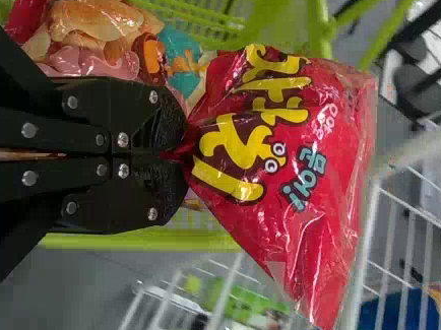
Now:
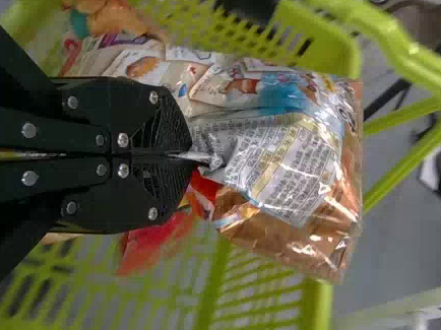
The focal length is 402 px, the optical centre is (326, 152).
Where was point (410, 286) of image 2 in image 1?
hidden
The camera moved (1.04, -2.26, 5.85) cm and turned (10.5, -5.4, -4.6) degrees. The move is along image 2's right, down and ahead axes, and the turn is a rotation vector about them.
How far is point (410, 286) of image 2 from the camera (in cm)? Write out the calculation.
Match in image 1: hidden, so can't triangulate
Depth by eye ≈ 160.7 cm
